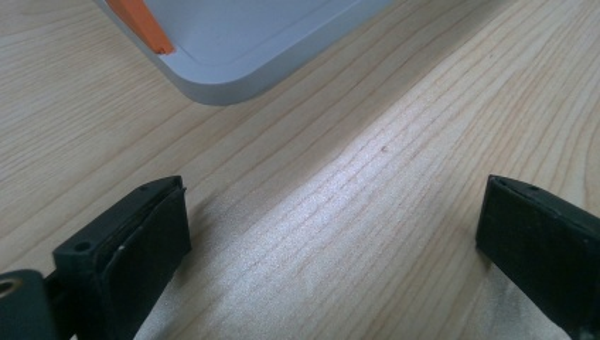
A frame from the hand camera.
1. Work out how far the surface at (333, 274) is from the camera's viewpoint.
9.4 cm
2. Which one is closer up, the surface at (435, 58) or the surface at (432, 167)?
the surface at (432, 167)
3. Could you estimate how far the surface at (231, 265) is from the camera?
9.5 cm
